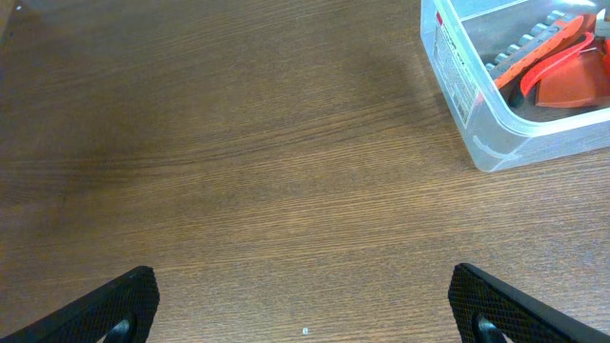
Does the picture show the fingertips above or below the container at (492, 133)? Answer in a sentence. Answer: In the picture, the fingertips are below the container at (492, 133).
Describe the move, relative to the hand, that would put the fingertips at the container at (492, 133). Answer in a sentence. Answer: Move 12.3 centimetres to the right, 0.6 centimetres up and 12.2 centimetres forward.
